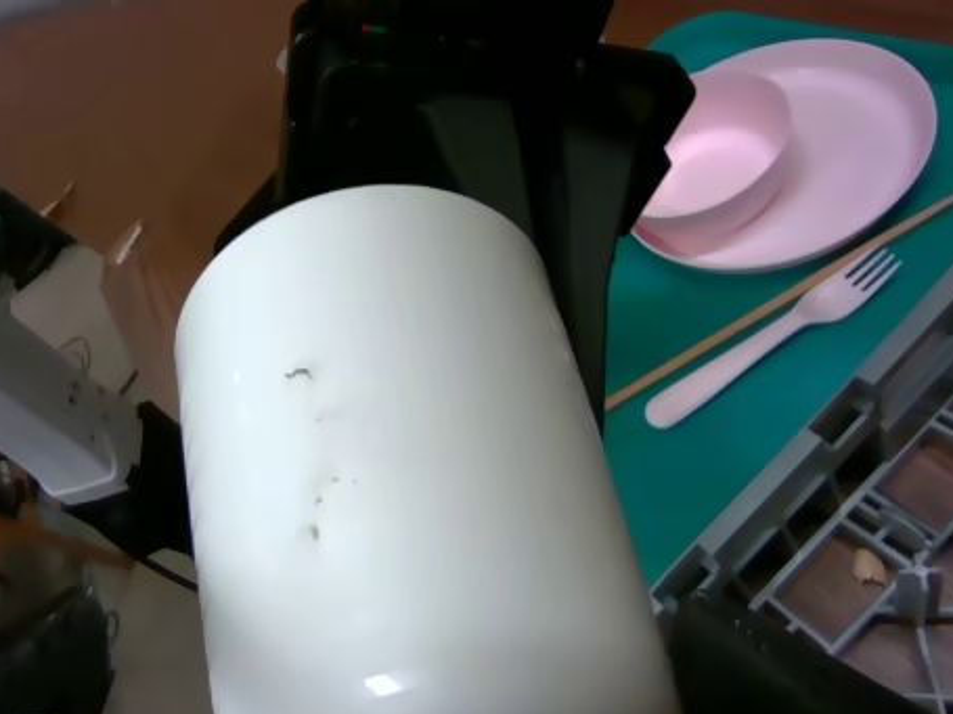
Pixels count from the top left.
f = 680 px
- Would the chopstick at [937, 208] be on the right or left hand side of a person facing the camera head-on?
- Left.
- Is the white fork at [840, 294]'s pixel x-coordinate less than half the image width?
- No.
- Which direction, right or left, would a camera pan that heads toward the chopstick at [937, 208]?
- Right.
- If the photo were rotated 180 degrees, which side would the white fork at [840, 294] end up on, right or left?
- Left.
